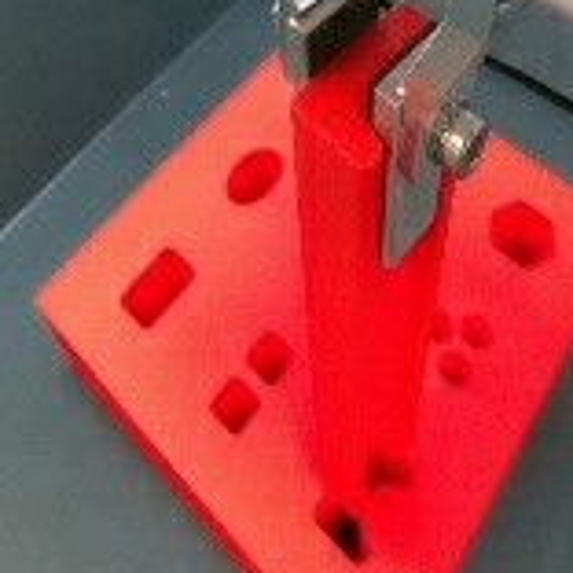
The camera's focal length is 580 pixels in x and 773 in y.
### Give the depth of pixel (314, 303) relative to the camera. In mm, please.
about 153 mm

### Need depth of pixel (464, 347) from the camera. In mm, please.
about 271 mm

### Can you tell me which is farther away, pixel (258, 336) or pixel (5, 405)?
pixel (5, 405)

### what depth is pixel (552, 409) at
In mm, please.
about 304 mm

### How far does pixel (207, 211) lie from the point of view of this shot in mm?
about 325 mm

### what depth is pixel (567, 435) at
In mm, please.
about 296 mm

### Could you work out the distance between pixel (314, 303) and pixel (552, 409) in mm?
about 211 mm

